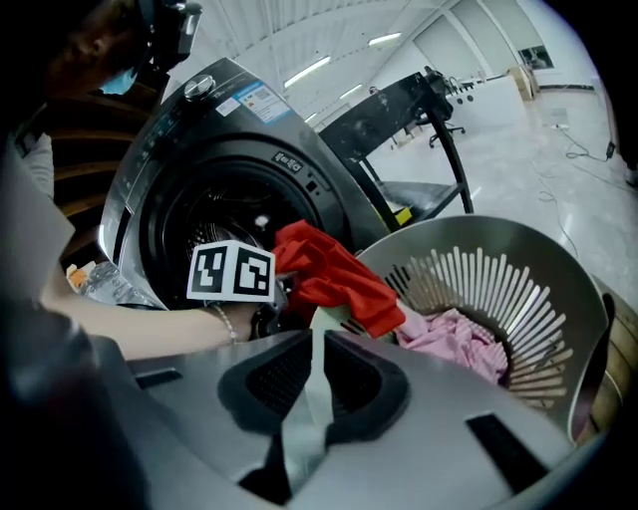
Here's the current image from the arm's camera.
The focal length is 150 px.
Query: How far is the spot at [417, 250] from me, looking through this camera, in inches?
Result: 10.6 in.
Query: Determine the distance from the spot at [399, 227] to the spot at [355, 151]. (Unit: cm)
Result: 33.4 cm.
